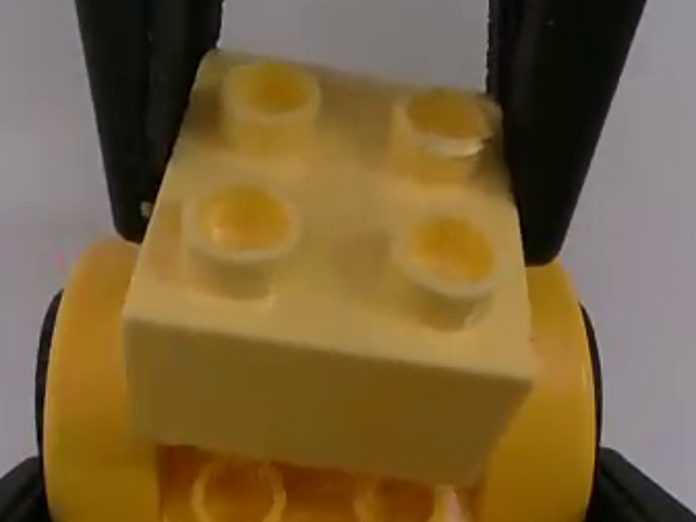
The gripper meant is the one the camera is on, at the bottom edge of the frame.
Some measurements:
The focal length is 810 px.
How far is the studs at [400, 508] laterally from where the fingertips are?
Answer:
Right: 0.8 centimetres
